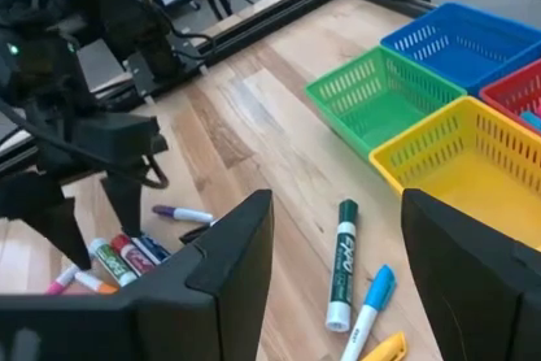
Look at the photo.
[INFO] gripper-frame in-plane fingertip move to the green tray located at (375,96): Right 88 millimeters, then down 88 millimeters.
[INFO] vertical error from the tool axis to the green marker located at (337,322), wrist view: Down 187 millimeters.
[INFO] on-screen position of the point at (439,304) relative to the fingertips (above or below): Below.
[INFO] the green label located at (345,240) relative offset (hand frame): Right 32 millimeters, then down 160 millimeters, then forward 212 millimeters.
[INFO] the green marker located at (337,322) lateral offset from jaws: Right 21 millimeters.
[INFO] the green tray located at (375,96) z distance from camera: 523 millimeters.
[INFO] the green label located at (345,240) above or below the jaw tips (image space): Below.
